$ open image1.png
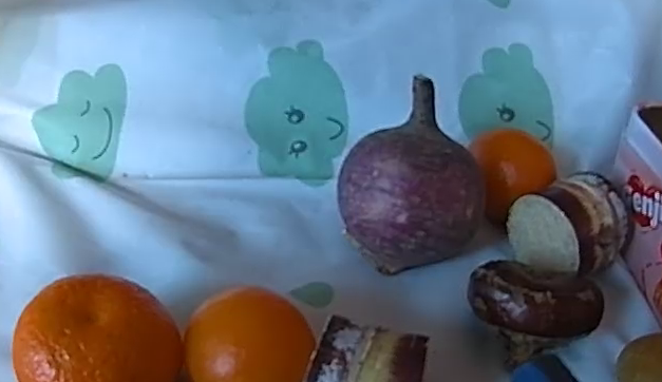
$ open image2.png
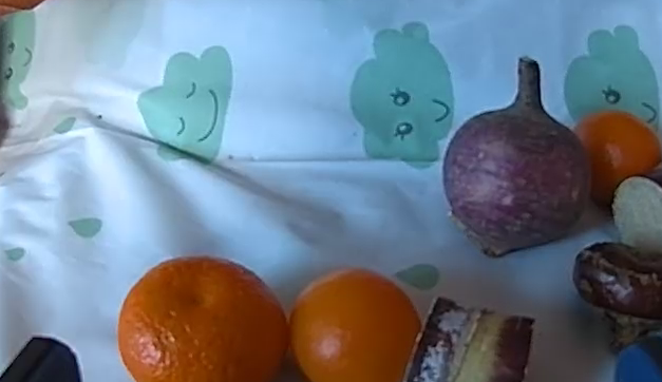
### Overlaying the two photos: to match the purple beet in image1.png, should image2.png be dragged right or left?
Left.

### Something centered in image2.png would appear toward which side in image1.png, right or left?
Left.

